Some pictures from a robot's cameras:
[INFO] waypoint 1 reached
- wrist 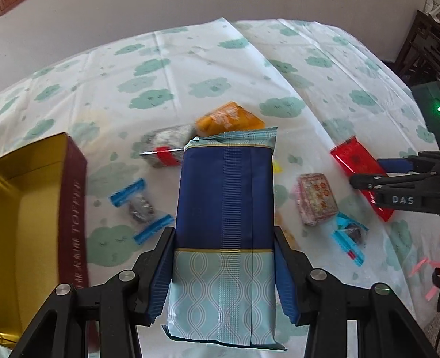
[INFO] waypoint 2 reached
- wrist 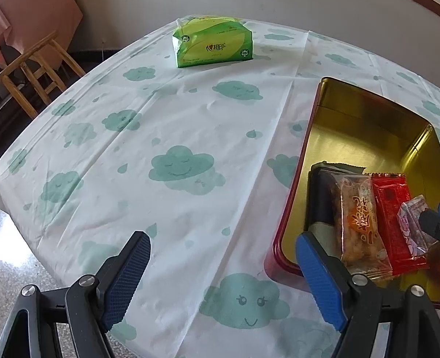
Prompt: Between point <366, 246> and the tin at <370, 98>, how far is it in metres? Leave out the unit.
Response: 0.197

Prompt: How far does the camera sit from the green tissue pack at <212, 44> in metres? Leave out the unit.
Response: 0.324

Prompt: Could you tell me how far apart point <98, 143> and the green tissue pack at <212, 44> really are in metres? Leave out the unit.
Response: 0.238

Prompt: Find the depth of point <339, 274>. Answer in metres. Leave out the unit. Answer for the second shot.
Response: 0.075

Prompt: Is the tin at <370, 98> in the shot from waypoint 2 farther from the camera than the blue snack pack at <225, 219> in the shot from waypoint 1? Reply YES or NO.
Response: YES

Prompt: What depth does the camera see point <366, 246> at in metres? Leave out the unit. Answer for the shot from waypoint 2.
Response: 0.136

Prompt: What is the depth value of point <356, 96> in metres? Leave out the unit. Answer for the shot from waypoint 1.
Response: 0.333

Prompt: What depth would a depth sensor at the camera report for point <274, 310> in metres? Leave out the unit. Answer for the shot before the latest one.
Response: 0.089

